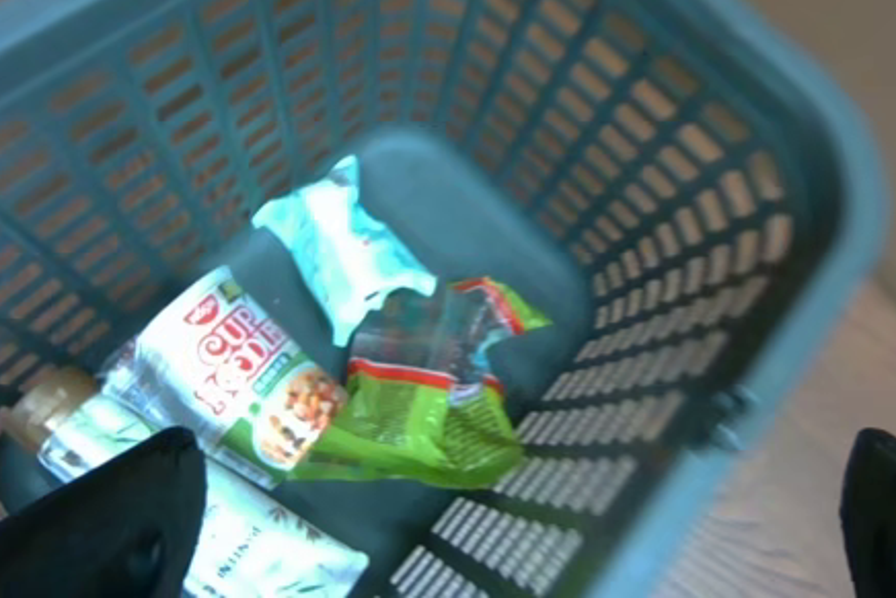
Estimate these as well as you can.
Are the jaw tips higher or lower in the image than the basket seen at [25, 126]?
Lower
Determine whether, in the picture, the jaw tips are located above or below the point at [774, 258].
Below
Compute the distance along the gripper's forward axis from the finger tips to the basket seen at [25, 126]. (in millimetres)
176 mm
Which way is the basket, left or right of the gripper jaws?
Left
